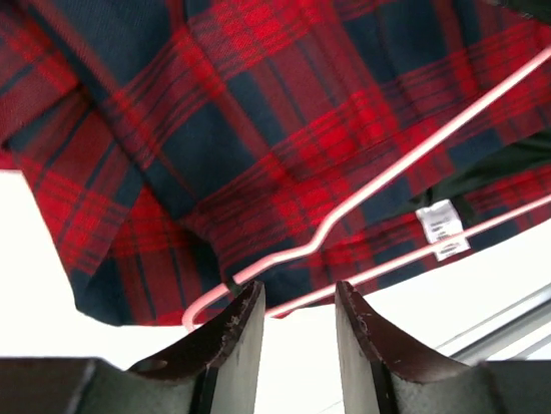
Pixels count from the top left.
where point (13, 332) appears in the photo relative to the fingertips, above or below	Below
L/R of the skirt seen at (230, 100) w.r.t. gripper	Left
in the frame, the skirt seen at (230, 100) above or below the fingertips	Above
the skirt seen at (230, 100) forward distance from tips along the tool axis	12 cm
